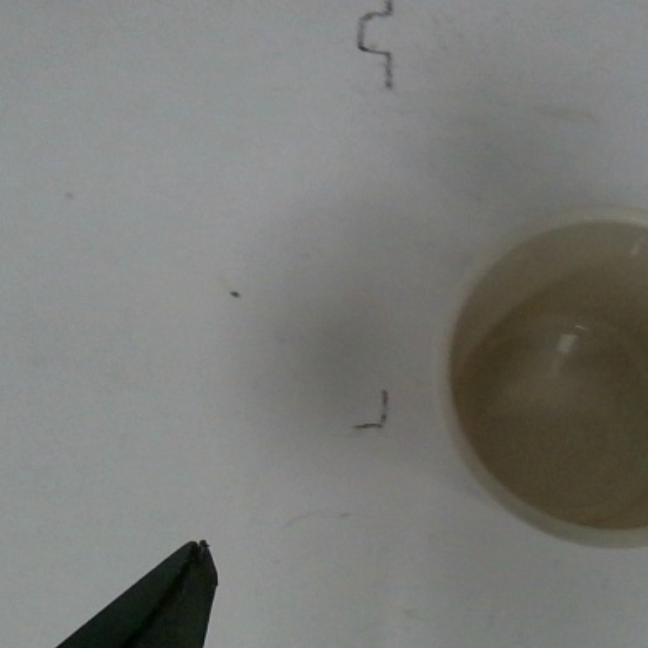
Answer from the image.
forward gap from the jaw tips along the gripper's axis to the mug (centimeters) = 15.3
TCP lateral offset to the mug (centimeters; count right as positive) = +7.2
